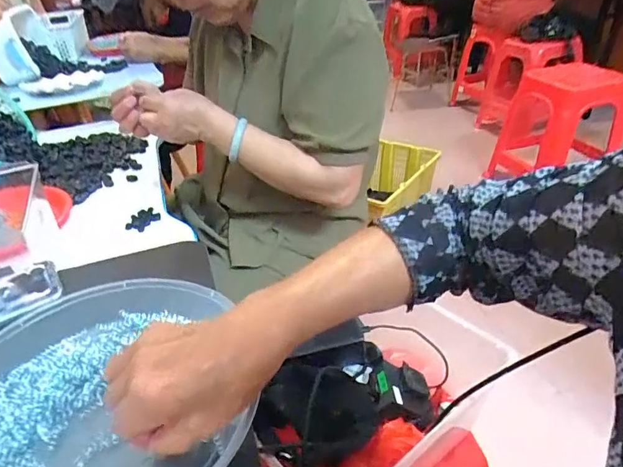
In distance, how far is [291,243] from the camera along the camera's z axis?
2.695ft

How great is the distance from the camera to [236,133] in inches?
28.09

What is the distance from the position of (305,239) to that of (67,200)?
44.2cm

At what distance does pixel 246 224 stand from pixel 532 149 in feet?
5.831

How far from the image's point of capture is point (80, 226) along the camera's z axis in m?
0.765

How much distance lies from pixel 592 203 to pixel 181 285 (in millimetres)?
316

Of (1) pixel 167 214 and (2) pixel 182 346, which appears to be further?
(1) pixel 167 214

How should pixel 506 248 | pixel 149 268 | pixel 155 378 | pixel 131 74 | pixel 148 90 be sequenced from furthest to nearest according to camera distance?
pixel 131 74
pixel 148 90
pixel 149 268
pixel 506 248
pixel 155 378

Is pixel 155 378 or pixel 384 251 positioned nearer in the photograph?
pixel 155 378

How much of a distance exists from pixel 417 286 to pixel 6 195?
83.5 centimetres

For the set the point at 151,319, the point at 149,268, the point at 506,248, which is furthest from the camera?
the point at 149,268

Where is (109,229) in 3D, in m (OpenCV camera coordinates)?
(-0.344, -0.005, 0.753)

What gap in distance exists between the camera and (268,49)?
0.723 m

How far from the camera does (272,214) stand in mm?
832

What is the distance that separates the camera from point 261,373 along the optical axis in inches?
10.35

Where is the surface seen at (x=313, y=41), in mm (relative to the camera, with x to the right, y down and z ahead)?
(1, -307, 750)

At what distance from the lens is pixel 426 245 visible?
0.326 meters

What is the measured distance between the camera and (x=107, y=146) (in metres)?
1.045

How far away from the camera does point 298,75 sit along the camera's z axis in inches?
31.97

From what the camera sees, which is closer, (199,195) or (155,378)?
(155,378)

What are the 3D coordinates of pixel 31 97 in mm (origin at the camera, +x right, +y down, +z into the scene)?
(-741, -357, 1198)

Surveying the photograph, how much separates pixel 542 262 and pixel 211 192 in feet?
2.611

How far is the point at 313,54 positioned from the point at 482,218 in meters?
0.535
